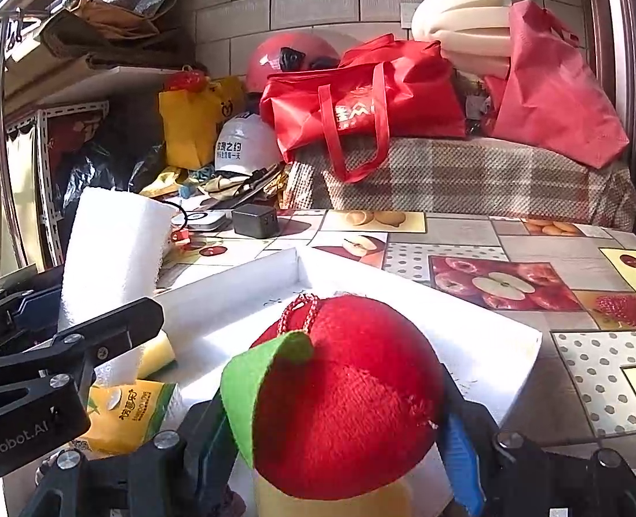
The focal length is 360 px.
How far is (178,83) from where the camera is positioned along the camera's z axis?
2.539 ft

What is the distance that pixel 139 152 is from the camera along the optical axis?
94.6 cm

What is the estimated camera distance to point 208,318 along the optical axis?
0.30 metres

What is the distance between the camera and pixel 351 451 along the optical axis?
78 millimetres

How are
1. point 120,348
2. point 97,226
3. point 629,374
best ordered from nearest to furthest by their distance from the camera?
point 120,348 → point 97,226 → point 629,374

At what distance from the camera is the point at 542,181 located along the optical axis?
56.3 cm

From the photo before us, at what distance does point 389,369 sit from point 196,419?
0.05 meters

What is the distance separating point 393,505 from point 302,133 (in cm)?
65.5

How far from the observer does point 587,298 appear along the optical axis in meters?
0.30

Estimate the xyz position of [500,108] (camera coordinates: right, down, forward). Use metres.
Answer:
(0.366, -0.313, 0.616)

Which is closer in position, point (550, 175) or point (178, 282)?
point (178, 282)

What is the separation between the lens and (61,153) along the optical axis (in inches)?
33.40

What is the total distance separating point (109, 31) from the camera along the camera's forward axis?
0.67 meters

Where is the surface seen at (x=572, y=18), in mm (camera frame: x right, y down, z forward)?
(721, -718, 661)

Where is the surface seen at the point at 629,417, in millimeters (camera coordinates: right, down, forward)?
(216, 108, 158)

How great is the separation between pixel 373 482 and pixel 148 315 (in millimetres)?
110

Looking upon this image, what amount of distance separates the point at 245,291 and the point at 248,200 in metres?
0.50

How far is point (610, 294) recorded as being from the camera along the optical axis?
0.30 meters

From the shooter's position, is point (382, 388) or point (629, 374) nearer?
point (382, 388)

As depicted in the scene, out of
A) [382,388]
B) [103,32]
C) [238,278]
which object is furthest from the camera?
[103,32]

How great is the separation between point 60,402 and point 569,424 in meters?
0.26

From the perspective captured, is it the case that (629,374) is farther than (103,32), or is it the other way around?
(103,32)

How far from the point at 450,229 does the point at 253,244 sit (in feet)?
0.93
